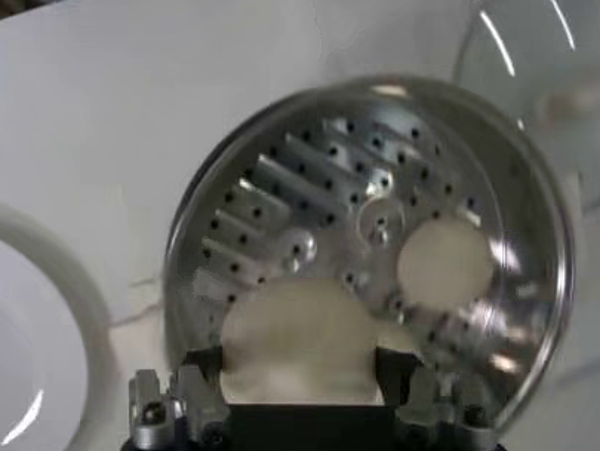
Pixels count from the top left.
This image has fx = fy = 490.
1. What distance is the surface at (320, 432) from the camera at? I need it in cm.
14.7 centimeters
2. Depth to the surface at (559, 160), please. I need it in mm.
587 millimeters
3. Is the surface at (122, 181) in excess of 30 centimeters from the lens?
yes
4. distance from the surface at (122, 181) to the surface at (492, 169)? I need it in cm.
34.0 centimeters
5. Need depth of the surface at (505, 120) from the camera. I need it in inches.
12.7 inches
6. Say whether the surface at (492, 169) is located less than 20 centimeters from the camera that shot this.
no
